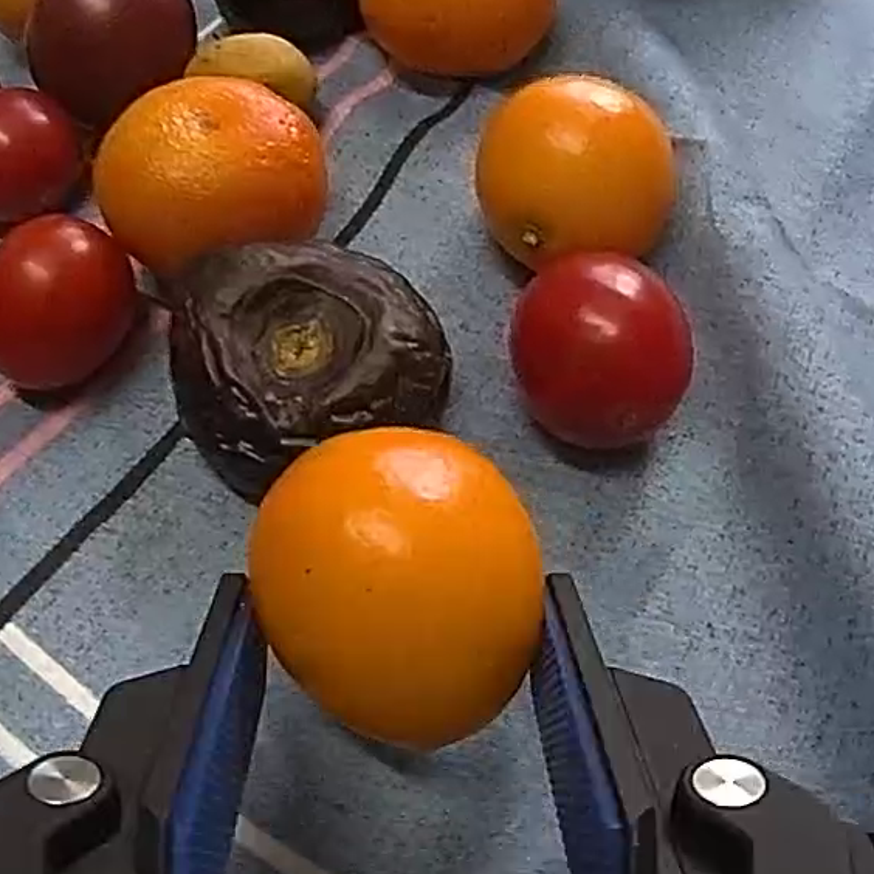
For this photo, is the red tomato at (605, 344) or the orange at (389, 553) closer to the camera?
the orange

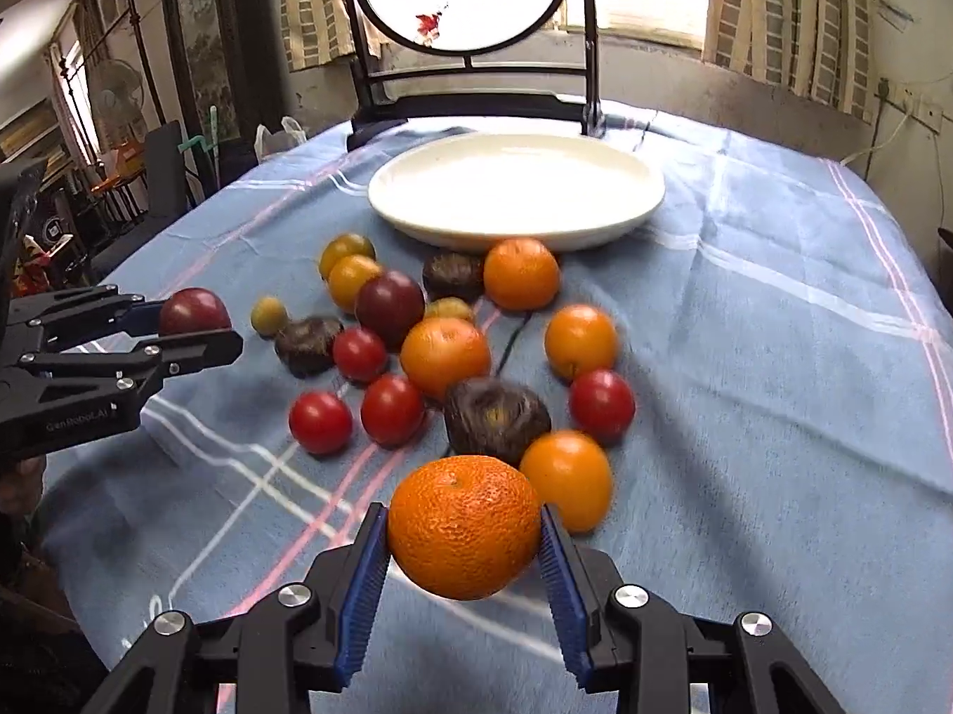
For this photo, is the white oval plate at (471, 191) or the red tomato at (319, 416) closer to the camera?
the red tomato

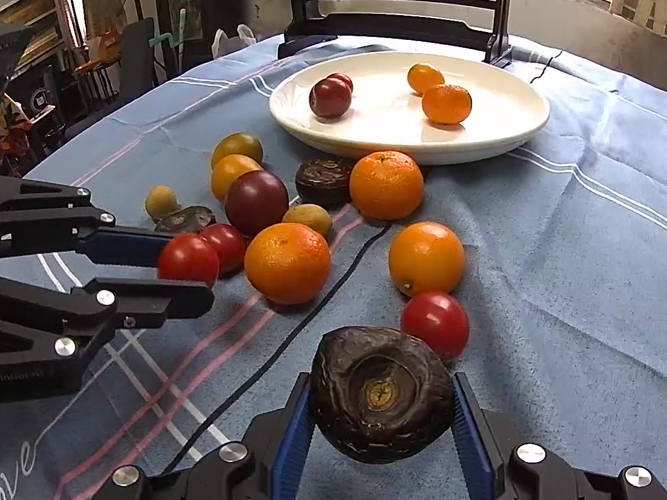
For this photo, is the dark wrinkled fruit at (382, 401) or the orange at (289, 260) closer to the camera?
the dark wrinkled fruit

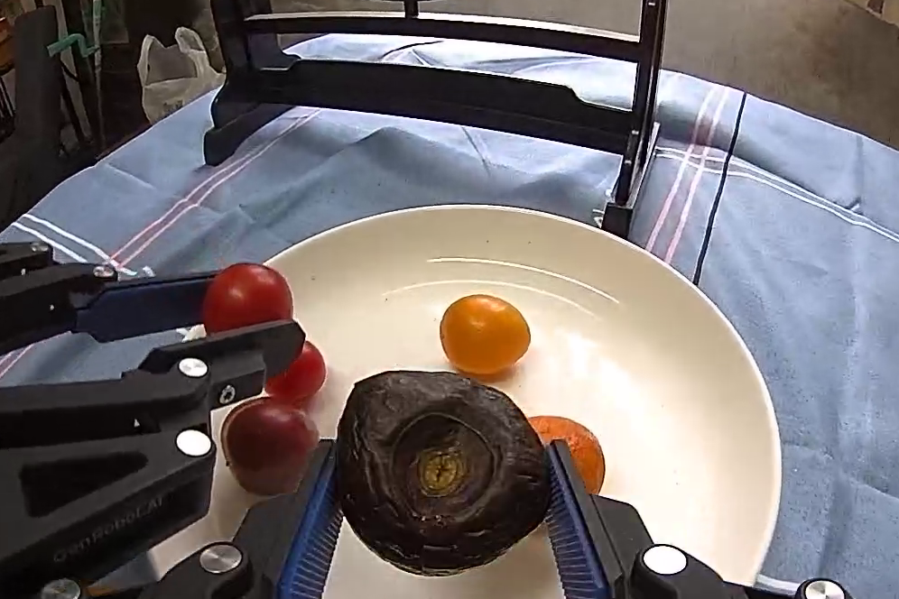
For this photo, is the red tomato at (243, 296) or the orange at (484, 332) closer to the camera?
the red tomato

